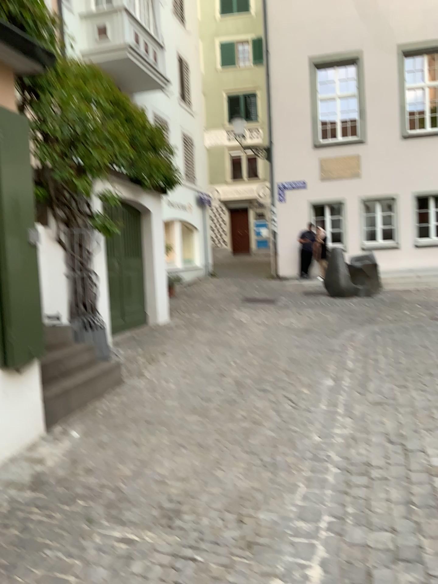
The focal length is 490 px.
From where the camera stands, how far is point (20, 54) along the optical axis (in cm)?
317

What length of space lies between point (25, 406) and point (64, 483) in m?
0.76

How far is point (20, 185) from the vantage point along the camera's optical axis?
3215 millimetres

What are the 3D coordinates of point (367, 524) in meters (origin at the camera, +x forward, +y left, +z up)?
(2.48, -0.75, -1.19)

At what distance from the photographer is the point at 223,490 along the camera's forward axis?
2.85 m

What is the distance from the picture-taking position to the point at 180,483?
2914 millimetres

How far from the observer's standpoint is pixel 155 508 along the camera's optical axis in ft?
8.70

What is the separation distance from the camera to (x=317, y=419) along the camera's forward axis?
12.9 feet

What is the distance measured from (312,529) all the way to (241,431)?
49.9 inches

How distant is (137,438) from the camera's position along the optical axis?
3541 mm

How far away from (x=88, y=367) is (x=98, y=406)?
0.49 metres

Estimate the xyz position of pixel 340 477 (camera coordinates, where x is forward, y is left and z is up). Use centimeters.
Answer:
(299, -73, -114)

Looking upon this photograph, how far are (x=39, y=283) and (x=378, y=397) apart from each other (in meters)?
3.02

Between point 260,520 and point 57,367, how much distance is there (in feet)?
7.93

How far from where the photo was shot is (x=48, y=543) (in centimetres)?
238

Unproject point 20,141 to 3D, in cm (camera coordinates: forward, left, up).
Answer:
(320, 131, 98)

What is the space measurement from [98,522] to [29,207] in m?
2.03

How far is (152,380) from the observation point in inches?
191
